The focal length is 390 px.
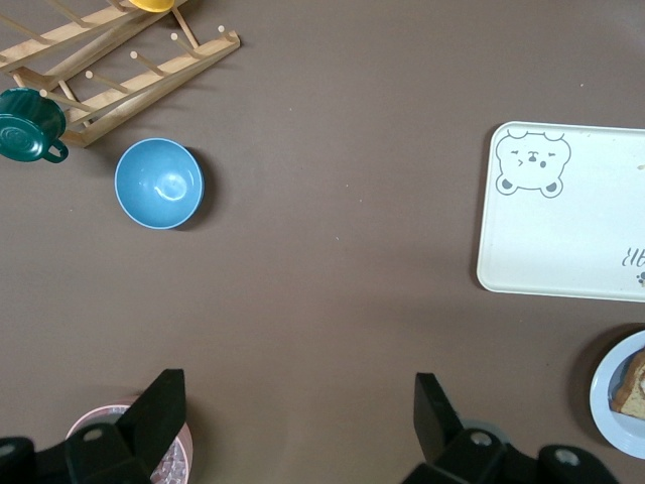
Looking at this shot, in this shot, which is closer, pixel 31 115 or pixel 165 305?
pixel 31 115

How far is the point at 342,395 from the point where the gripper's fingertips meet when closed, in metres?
0.535

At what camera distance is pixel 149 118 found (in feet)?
2.069

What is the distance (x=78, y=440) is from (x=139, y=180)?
585mm

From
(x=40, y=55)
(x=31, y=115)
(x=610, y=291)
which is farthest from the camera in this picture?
(x=610, y=291)

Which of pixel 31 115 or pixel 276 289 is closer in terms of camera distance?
pixel 31 115

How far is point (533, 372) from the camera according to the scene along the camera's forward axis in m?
0.644

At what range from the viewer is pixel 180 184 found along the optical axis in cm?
63.0

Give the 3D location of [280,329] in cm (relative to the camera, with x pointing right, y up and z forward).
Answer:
(-7.5, -13.8, 65.5)

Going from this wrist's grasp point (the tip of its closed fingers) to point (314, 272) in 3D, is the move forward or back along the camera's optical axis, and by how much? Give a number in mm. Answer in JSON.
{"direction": "forward", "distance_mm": 478}

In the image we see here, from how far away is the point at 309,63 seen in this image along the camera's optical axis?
60.9cm

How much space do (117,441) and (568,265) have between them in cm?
68.1

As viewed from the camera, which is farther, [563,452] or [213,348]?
[213,348]

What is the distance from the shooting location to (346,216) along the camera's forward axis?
0.630 m

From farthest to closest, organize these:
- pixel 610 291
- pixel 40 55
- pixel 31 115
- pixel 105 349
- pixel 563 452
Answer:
1. pixel 105 349
2. pixel 610 291
3. pixel 40 55
4. pixel 31 115
5. pixel 563 452

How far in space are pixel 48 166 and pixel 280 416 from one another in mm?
575

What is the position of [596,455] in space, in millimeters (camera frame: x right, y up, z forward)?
(456, -352, 654)

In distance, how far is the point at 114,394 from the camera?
26.77 inches

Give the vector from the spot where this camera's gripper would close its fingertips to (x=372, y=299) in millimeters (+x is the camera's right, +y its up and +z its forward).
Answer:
(87, -25, 478)

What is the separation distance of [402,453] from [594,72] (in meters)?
0.684

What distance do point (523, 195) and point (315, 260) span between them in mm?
344

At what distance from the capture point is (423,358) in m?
0.649

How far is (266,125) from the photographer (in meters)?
0.621

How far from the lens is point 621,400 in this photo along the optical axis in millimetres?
608

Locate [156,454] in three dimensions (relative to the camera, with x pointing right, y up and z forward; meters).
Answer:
(-0.055, -0.068, 0.126)

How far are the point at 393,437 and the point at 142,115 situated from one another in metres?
0.681

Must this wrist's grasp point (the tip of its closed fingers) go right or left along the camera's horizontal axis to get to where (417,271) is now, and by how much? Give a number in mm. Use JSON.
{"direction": "right", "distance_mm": 160}
